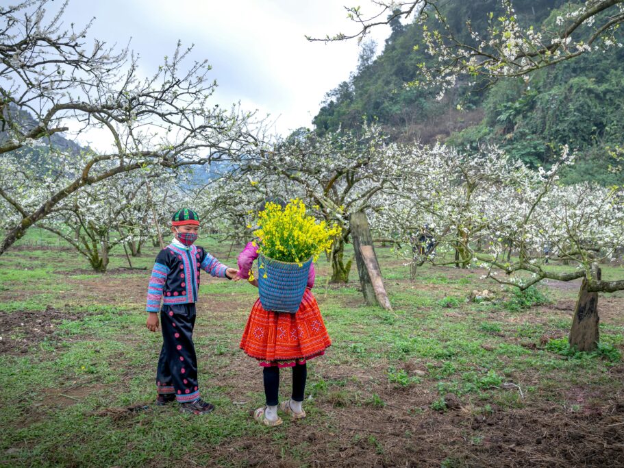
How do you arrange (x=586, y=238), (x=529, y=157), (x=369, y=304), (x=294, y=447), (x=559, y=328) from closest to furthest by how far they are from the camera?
(x=294, y=447)
(x=559, y=328)
(x=369, y=304)
(x=586, y=238)
(x=529, y=157)

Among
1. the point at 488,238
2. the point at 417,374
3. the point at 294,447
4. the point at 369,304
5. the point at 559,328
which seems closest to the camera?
the point at 294,447

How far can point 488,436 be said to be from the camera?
3480mm

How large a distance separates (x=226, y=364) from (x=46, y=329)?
11.5ft

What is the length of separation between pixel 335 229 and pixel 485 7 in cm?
5006

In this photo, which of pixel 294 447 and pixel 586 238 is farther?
pixel 586 238

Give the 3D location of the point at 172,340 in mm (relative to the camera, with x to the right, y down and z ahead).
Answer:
(-1292, 981, 4087)

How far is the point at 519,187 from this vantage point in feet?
40.1

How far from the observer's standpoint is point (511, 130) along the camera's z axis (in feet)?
111

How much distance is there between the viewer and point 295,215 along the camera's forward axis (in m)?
3.75

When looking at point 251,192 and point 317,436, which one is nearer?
point 317,436

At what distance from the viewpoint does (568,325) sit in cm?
696

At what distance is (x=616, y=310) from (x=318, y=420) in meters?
7.53

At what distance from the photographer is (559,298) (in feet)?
32.7

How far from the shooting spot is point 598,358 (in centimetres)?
517

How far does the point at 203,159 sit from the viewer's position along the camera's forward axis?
6357 mm

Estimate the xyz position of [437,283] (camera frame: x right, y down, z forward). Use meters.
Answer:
(3.56, 1.40, 12.65)

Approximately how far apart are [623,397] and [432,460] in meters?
2.17

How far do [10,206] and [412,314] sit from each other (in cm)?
1131

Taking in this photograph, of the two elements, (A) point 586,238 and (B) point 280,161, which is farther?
(A) point 586,238

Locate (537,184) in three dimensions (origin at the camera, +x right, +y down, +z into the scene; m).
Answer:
(10.23, -2.24, 20.28)

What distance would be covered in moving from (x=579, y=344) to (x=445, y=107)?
4351 centimetres

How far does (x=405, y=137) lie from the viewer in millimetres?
41729
